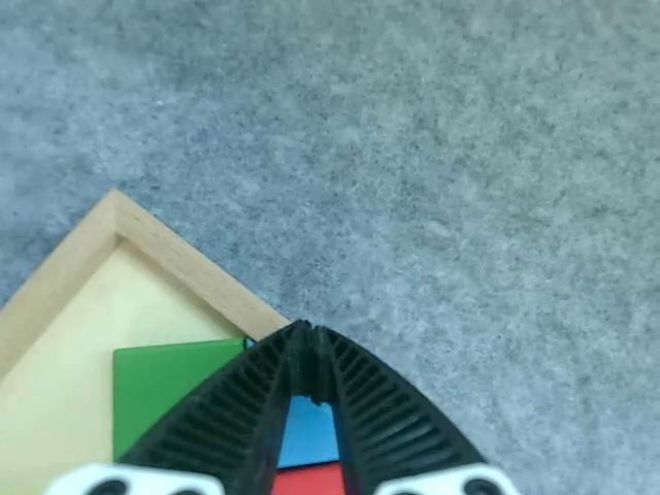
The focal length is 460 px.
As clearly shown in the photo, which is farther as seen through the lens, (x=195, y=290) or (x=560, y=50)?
(x=560, y=50)

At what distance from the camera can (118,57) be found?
0.154 m

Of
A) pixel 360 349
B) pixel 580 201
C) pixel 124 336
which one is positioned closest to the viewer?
pixel 360 349

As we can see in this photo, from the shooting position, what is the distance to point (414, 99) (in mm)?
158

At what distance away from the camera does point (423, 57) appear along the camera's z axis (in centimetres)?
16.1

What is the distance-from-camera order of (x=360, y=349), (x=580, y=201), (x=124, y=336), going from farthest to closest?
(x=580, y=201) → (x=124, y=336) → (x=360, y=349)

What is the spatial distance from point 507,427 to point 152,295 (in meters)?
0.112

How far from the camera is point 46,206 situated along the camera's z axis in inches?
5.62

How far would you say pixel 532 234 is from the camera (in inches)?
5.95

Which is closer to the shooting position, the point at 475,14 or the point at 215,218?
the point at 215,218

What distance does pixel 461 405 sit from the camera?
0.139m

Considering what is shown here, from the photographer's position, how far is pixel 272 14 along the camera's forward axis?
0.161 metres

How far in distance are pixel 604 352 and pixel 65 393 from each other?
160 mm

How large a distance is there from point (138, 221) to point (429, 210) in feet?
0.291

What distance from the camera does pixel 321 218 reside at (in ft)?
0.485

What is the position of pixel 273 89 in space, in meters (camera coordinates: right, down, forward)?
(-0.023, -0.053, 0.155)

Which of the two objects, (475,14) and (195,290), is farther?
(475,14)

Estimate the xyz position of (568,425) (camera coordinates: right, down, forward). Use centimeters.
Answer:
(6.7, 5.3, 13.9)

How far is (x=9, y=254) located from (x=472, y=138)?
5.88 inches

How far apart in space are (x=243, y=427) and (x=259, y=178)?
8.3cm

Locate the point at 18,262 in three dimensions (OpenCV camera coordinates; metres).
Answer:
(-0.097, 0.004, 0.139)

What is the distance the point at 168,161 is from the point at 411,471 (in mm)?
117

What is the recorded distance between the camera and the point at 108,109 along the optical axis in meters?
0.150
